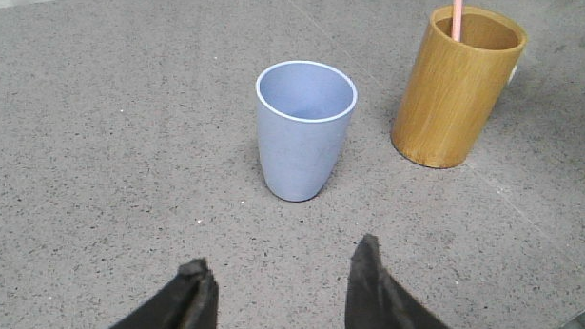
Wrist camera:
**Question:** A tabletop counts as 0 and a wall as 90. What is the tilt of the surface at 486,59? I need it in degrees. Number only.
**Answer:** 87

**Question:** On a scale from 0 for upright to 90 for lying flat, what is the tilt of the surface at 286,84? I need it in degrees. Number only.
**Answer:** 7

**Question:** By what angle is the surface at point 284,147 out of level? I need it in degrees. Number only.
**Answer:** 83

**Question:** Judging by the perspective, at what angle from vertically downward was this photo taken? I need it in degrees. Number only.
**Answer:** 46

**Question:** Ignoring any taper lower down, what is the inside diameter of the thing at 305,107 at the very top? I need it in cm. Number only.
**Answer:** 7

